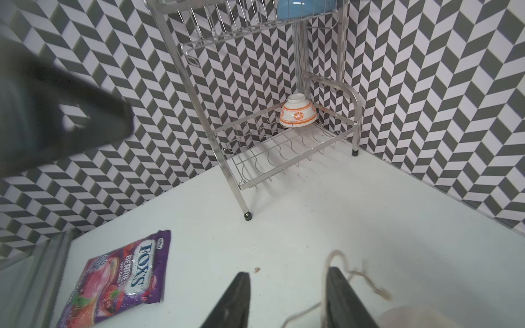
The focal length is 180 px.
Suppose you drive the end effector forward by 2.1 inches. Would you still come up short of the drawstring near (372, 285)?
Yep.
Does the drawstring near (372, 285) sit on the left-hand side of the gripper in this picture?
Nope.
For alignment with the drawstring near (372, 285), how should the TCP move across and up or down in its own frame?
5.8 inches to the right, 6.7 inches down.
